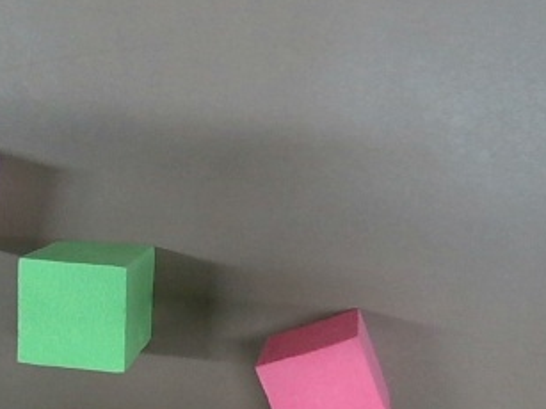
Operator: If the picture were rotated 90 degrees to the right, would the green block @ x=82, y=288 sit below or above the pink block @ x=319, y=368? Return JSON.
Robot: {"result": "above"}
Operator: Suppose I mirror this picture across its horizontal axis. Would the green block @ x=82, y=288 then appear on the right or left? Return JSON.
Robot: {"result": "left"}
